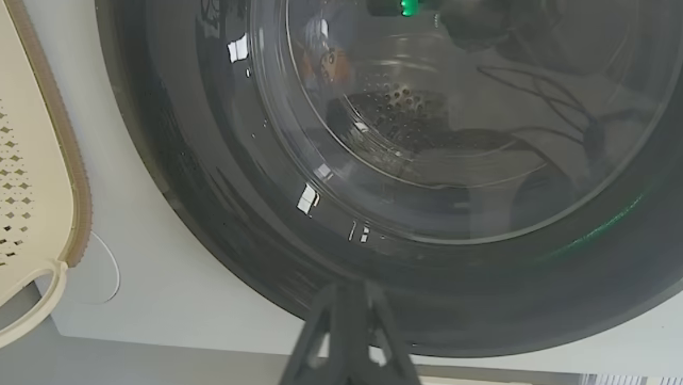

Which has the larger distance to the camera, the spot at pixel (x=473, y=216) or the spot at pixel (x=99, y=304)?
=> The spot at pixel (x=99, y=304)
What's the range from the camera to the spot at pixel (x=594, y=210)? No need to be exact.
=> Around 367 millimeters
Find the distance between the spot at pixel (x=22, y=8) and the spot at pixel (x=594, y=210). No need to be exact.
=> Around 450 millimeters
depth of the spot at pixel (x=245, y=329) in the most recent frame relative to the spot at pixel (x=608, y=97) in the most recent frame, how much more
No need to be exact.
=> Around 170 millimeters
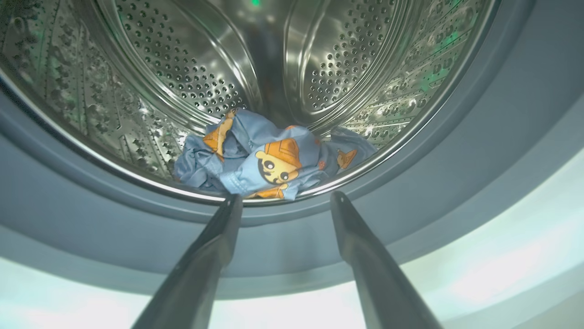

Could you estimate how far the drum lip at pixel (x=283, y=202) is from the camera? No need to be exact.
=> Around 191 millimeters
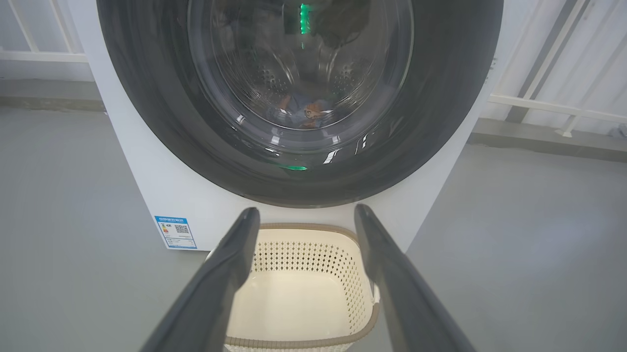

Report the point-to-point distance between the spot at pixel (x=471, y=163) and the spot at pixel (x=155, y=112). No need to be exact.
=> Around 1228 millimeters
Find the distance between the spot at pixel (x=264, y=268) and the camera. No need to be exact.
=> Around 545 millimeters
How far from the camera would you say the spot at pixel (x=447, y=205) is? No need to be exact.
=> Around 820 millimeters
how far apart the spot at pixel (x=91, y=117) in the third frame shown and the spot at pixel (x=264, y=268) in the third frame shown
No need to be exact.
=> Around 1184 millimeters
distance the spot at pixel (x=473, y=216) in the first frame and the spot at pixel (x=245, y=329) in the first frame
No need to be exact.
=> Around 256 millimeters
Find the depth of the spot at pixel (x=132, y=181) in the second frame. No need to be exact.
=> Around 170 millimeters
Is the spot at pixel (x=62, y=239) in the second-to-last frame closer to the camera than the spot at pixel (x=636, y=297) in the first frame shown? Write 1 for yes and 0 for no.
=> 1
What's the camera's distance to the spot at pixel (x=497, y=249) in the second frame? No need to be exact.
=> Around 123 millimeters
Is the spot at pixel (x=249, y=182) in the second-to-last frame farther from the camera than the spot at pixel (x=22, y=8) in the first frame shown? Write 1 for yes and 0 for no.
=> 0
